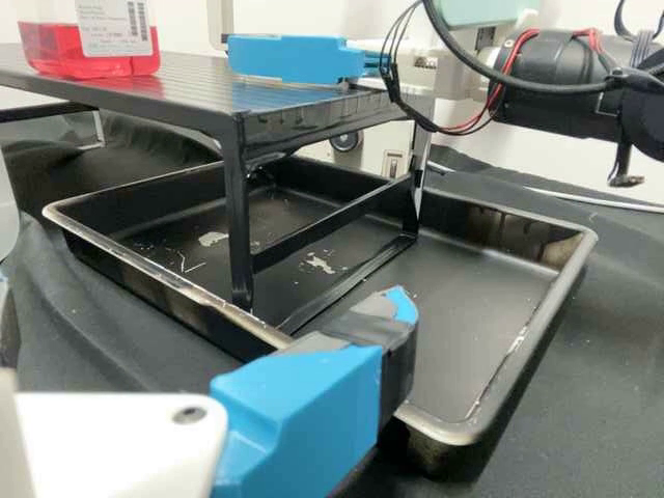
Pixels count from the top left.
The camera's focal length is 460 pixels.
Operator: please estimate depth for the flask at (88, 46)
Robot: approx. 30.6 cm
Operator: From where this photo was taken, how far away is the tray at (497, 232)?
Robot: approx. 42.8 cm
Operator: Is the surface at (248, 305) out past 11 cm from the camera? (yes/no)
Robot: yes
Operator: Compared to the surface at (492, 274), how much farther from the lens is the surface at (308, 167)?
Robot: approx. 14.4 cm
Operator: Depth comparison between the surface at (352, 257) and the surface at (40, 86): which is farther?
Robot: the surface at (352, 257)
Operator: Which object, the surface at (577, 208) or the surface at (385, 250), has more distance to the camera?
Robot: the surface at (577, 208)
